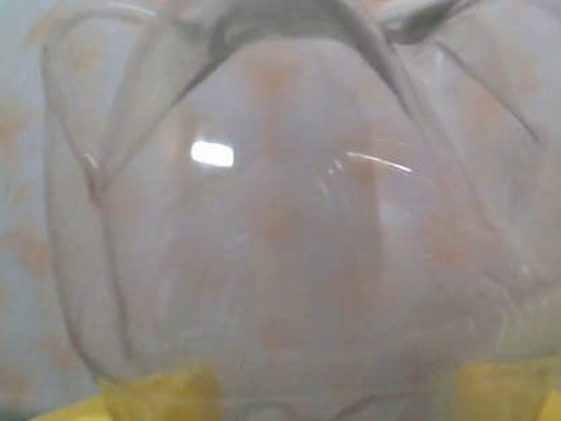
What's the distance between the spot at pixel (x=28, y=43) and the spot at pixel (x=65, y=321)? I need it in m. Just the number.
0.268

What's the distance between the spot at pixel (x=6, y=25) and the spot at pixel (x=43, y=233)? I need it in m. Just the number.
0.177

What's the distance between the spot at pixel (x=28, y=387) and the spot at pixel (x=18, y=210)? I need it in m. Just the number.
0.232

